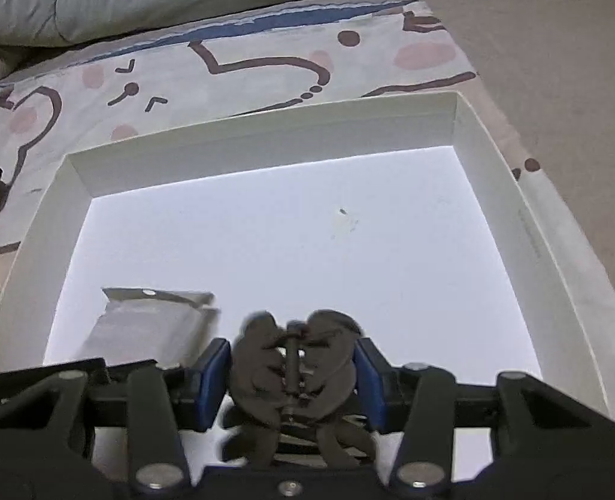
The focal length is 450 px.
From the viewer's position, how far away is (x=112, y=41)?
0.613 meters

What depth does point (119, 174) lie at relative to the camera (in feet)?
1.112

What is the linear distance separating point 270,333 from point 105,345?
14.5cm

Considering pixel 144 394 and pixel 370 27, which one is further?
pixel 370 27

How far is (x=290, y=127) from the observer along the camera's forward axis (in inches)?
12.64

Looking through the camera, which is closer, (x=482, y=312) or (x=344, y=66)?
(x=482, y=312)

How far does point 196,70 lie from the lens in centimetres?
44.6

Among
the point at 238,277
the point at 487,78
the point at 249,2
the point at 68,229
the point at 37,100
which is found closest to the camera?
the point at 238,277

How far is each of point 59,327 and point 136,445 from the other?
258 mm

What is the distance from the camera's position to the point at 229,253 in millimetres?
295

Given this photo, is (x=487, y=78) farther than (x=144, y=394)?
Yes

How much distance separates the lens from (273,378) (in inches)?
4.78

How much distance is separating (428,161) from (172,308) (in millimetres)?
213

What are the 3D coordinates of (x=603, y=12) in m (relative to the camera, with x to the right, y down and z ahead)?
(0.462, -0.361, 0.505)

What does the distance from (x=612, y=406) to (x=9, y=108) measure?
66.6 centimetres

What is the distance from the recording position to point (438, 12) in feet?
1.703

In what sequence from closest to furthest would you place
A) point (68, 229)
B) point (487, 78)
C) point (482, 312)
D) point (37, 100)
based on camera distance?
point (482, 312)
point (68, 229)
point (487, 78)
point (37, 100)

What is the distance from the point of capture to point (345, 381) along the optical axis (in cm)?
12.0

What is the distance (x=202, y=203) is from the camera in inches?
12.94

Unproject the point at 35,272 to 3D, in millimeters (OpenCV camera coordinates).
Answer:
(-189, 17, 270)

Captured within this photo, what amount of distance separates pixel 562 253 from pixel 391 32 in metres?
0.326

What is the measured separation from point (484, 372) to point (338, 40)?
15.07 inches

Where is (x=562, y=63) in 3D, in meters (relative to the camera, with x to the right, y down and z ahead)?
(0.297, -0.213, 0.423)
